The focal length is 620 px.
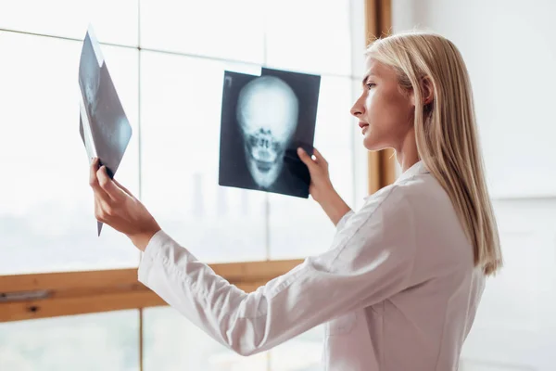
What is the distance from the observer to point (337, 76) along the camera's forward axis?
7.28 ft

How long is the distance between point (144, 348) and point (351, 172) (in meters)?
0.98

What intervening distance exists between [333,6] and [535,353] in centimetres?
132

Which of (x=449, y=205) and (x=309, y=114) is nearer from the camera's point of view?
(x=449, y=205)

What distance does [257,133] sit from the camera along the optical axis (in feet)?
4.17

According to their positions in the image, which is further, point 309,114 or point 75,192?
point 75,192

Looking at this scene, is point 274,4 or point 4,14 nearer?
point 4,14

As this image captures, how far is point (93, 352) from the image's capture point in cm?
161

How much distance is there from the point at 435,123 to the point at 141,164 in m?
0.94

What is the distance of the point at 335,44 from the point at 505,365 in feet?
3.98

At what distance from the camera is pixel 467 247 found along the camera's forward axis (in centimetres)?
100

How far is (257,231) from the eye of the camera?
196 cm

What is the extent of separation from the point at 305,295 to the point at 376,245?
13 cm

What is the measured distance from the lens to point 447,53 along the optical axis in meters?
1.05

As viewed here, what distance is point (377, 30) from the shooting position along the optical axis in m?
2.29

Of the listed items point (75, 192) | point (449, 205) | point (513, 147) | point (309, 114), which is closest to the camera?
point (449, 205)

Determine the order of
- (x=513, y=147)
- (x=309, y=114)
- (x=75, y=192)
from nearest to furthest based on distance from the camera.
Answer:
(x=309, y=114)
(x=75, y=192)
(x=513, y=147)

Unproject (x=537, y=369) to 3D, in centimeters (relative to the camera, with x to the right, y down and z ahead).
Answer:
(76, 54, 182)

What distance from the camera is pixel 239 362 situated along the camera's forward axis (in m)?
1.91

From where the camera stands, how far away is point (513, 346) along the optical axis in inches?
74.9

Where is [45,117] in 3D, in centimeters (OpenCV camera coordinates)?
(-58, -17, 155)

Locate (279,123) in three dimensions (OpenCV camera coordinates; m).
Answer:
(0.00, -0.13, 1.29)

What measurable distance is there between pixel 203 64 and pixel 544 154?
40.7 inches
